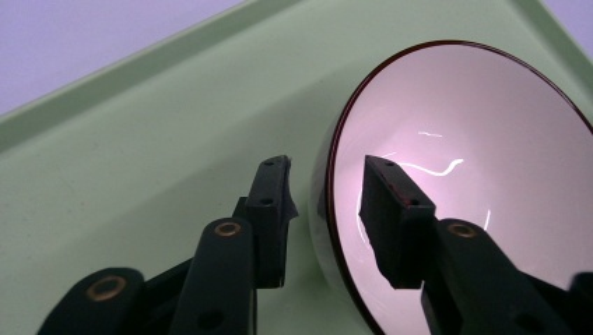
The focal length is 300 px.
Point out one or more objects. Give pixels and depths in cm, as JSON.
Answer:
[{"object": "bowl", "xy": [474, 161], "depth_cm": 14.1}]

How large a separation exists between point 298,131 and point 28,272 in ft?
0.408

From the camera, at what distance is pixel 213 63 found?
15.3cm

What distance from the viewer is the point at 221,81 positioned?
0.151m

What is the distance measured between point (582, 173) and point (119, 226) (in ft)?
0.609

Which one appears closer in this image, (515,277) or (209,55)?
(515,277)

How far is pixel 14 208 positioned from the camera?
11.7 cm

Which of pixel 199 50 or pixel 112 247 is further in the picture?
pixel 199 50

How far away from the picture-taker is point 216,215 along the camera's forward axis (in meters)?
0.135

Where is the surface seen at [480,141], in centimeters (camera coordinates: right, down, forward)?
(8.3, -1.2, 13.7)

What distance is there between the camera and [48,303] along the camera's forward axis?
0.113 meters

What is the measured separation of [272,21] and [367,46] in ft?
0.188

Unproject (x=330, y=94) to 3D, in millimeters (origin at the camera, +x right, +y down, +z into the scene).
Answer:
(18, -40, 165)

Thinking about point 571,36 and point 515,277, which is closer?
point 515,277

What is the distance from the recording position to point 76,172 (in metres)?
0.125

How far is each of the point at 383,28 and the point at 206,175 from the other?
0.138 metres

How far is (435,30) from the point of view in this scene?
196mm

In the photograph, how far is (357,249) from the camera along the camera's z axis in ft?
0.433
